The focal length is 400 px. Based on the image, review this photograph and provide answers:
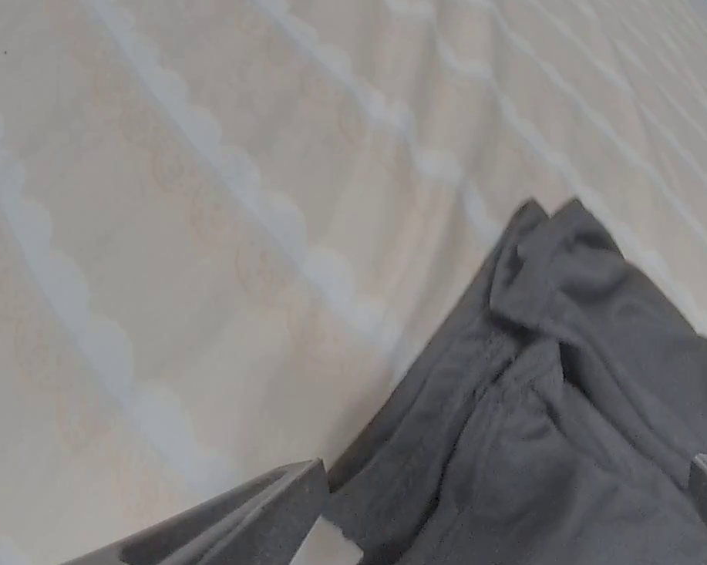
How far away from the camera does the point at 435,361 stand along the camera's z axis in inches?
5.86

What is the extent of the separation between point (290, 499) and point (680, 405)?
0.192m

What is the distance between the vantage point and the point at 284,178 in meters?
0.169

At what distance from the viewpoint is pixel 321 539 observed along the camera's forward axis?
12.2 centimetres

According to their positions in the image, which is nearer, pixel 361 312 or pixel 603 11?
pixel 361 312

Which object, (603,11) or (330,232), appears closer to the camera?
(330,232)

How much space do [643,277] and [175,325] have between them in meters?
0.222

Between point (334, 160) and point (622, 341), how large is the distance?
0.161 metres

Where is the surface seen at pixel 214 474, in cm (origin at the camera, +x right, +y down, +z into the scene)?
(-4.7, 5.9, 12.5)

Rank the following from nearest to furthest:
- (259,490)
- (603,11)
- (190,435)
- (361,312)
(259,490)
(190,435)
(361,312)
(603,11)

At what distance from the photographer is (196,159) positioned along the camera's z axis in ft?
0.542

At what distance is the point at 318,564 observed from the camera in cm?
11.8

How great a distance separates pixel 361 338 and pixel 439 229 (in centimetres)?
6.1

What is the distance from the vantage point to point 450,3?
24.5 centimetres

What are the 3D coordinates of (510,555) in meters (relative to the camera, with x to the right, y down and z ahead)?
(0.048, 0.098, 0.118)

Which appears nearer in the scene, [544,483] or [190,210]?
[544,483]

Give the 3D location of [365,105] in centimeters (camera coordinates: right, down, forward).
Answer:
(0.2, -8.6, 19.2)

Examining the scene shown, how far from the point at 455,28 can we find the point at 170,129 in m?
0.186

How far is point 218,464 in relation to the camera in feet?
0.416

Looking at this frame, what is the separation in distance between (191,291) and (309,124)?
3.52 inches

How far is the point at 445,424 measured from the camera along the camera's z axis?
13.5 cm

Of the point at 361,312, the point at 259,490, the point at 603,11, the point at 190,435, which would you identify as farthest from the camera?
the point at 603,11

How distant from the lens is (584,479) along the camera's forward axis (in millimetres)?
131
